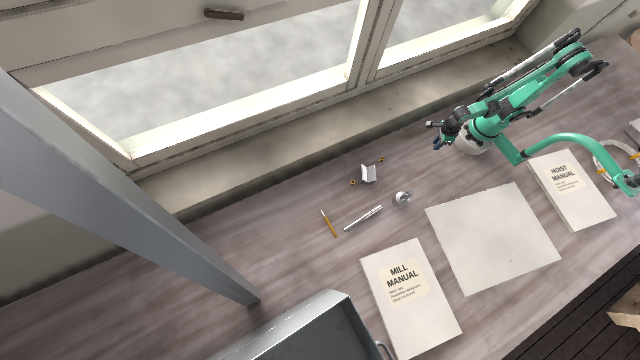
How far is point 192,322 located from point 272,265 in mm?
263

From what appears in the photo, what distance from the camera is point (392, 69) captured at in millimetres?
901

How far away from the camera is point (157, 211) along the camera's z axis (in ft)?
0.887

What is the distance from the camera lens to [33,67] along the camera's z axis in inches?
15.31

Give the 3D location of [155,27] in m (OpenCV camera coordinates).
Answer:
(-0.277, -0.257, 0.415)

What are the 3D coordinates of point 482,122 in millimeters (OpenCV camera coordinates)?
(583, -206, 885)

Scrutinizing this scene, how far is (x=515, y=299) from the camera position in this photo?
79.9 cm

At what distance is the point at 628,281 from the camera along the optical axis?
1.730 metres

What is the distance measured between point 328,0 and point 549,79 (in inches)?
25.22

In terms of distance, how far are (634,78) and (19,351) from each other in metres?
2.621

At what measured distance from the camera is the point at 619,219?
93.9 centimetres

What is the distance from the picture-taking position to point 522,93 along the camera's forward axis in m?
0.751

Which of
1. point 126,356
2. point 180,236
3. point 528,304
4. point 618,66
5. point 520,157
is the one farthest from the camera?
point 618,66

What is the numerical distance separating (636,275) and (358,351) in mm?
2500

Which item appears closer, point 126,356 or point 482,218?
point 126,356

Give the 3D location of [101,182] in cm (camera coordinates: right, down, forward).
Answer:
(-17.3, 0.2, 19.6)

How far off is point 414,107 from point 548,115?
69.0 cm

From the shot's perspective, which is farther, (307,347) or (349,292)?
(349,292)

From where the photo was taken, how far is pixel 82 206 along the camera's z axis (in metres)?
0.206

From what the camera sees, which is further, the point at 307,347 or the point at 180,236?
the point at 307,347

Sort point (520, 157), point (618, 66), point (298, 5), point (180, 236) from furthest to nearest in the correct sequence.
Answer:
point (618, 66)
point (520, 157)
point (298, 5)
point (180, 236)

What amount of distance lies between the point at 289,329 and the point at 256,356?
0.215ft

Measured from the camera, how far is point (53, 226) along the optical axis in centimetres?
53.7
